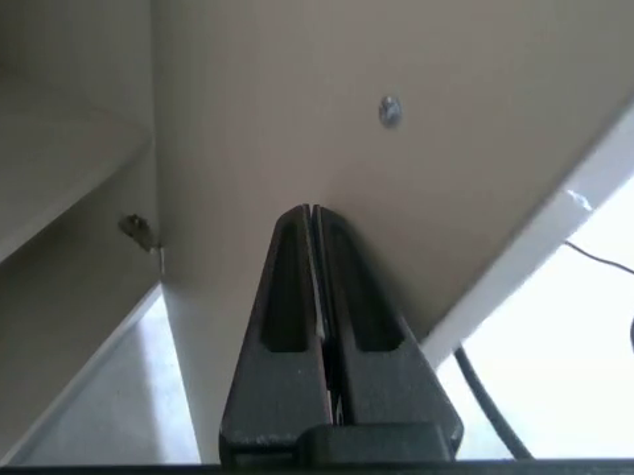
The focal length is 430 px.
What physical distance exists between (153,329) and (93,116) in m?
0.402

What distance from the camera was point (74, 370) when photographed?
495 mm

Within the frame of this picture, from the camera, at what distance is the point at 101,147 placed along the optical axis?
417 millimetres

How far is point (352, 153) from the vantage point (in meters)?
0.142

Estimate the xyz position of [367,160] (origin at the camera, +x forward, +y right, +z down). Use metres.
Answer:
(0.133, 0.015, -0.023)

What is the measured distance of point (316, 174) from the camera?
0.165 m

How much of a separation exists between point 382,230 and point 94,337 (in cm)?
52.2

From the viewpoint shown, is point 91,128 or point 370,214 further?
point 91,128

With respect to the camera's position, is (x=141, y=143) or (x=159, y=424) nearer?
(x=141, y=143)

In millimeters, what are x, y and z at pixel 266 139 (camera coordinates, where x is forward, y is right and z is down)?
(203, -24, -46)

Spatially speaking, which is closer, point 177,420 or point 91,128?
point 91,128

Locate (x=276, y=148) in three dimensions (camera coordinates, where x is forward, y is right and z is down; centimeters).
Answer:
(19.4, -1.8, -4.0)

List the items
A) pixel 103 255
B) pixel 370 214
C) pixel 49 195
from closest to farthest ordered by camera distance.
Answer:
1. pixel 370 214
2. pixel 49 195
3. pixel 103 255

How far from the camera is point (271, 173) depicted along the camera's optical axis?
204mm

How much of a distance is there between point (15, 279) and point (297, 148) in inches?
21.52

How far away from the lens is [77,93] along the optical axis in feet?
1.494

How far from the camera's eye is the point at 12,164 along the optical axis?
0.359 m

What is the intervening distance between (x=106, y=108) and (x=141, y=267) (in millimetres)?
247

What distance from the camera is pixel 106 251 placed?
2.011 ft

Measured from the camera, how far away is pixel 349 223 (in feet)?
0.469

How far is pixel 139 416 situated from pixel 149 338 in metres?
0.129

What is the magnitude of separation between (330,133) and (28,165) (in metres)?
0.339

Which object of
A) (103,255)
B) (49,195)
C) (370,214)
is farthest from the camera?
(103,255)
